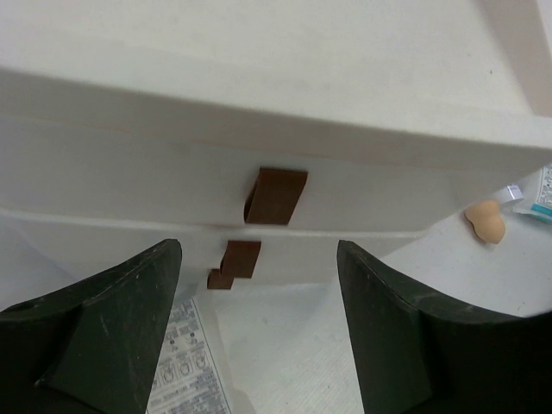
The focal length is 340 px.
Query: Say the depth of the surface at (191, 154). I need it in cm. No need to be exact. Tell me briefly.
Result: Looks like 12 centimetres.
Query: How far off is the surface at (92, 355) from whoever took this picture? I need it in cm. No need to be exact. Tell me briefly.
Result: Somewhere near 8 centimetres.
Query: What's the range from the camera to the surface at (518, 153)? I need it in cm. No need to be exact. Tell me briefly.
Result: Roughly 14 centimetres from the viewpoint.
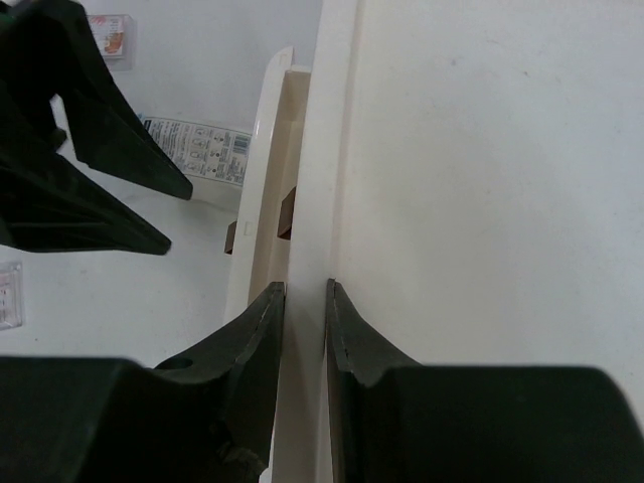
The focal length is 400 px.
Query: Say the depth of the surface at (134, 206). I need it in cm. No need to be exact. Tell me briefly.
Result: Looks like 40 centimetres.
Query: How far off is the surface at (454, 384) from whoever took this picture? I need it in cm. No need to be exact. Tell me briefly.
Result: Somewhere near 3 centimetres.
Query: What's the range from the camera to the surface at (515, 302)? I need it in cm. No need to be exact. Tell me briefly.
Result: Roughly 17 centimetres from the viewpoint.
